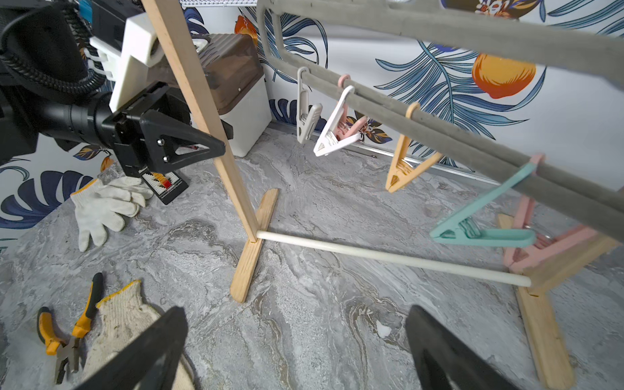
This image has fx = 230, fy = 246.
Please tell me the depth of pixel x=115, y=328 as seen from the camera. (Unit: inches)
14.4 in.
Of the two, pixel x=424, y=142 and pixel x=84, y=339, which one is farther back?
Pixel x=84, y=339.
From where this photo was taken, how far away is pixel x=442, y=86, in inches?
16.4 in.
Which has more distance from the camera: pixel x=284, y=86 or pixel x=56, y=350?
Pixel x=284, y=86.
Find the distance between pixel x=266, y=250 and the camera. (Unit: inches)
16.9 in.
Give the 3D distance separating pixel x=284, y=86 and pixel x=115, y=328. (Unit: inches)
23.2 in.
